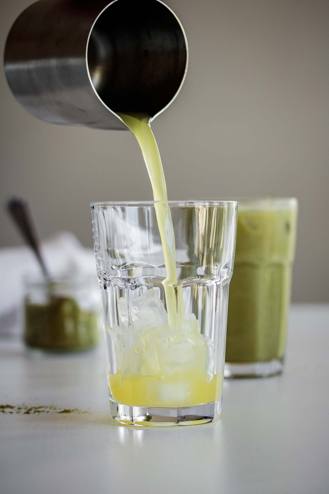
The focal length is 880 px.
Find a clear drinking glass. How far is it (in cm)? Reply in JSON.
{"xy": [140, 311], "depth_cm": 53.8}
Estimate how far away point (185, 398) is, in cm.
52.6
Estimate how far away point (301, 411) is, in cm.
56.5
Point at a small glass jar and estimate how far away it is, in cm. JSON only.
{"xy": [61, 313], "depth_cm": 76.5}
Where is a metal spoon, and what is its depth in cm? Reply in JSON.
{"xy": [27, 229], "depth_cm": 85.6}
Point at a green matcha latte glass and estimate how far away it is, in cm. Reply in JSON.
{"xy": [260, 287], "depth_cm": 64.9}
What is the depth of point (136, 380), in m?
0.528
